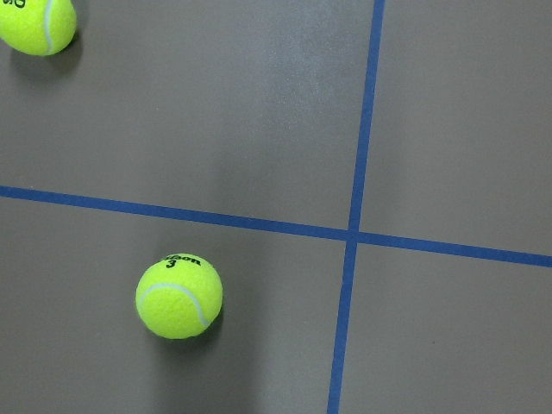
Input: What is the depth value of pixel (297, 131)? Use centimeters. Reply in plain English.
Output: Depth: 37.8 cm.
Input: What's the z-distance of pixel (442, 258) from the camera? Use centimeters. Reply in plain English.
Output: Roughly 36.3 cm from the viewpoint.
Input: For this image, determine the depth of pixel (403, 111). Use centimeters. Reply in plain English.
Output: Roughly 37.8 cm.
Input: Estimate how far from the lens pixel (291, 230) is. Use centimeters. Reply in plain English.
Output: Around 36.8 cm.
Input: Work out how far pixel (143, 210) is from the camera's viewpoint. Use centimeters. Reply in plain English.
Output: 37.2 cm, roughly.
